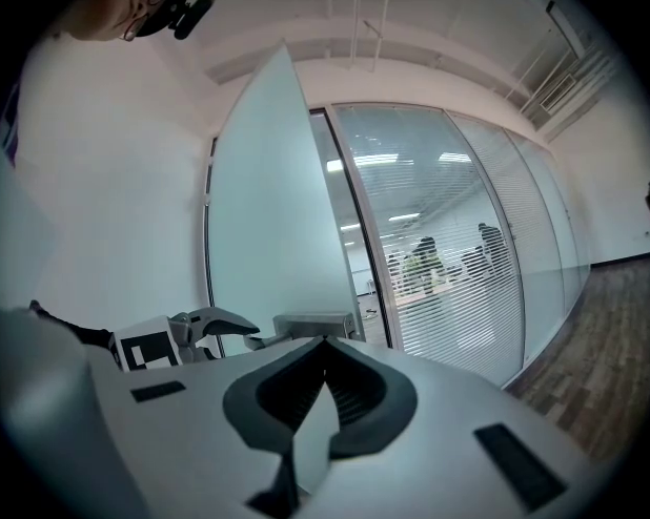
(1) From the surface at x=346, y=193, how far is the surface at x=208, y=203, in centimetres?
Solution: 85.7 centimetres
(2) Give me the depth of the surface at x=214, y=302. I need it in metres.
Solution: 0.767 metres
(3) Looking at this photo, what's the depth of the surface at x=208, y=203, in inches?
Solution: 33.4 inches
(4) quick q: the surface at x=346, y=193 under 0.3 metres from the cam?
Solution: nope
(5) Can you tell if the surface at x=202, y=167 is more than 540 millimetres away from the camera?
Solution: yep
